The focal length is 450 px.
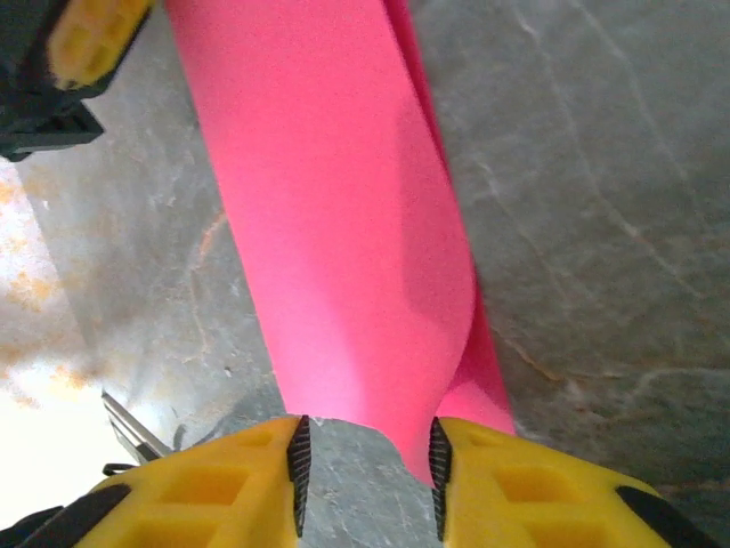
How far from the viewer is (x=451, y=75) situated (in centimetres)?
8.1

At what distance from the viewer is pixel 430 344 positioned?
4.18 inches

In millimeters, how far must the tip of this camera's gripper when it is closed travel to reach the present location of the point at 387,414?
36

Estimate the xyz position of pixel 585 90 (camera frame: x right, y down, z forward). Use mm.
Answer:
(32, -27, 66)

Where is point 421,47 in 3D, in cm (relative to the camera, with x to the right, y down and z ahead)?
(1.0, -4.2, 8.3)

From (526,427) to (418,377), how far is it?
0.029m

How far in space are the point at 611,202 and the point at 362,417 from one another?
99 millimetres

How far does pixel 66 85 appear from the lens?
0.428ft

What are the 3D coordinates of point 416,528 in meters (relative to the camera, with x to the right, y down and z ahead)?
(0.015, 0.081, 0.139)

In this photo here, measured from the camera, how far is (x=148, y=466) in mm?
70

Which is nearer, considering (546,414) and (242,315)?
(546,414)

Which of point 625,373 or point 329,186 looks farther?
point 329,186

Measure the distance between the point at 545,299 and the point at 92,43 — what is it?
0.143 m

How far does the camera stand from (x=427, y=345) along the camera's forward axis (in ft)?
0.351

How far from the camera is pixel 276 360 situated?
17.3 centimetres

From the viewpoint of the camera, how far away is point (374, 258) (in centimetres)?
11.1

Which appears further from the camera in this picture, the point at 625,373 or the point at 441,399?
the point at 441,399

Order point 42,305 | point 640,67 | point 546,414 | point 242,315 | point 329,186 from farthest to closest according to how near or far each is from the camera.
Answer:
point 42,305 > point 242,315 > point 329,186 > point 546,414 > point 640,67

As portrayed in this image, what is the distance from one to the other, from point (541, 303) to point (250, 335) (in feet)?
0.434

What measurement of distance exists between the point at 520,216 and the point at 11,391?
0.759 meters

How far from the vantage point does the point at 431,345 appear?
0.348 feet

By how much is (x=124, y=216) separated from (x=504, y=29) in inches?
10.20

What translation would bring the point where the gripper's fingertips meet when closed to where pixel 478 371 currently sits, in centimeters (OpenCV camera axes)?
(2.4, -1.3, 0.6)

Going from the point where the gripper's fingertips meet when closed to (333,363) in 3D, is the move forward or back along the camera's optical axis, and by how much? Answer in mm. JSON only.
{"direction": "forward", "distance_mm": 47}

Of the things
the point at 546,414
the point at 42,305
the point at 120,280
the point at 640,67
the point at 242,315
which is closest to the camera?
the point at 640,67

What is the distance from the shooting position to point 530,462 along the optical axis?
0.071 metres

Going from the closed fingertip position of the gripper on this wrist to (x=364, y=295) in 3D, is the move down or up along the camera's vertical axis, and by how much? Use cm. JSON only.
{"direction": "up", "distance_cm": 2.9}
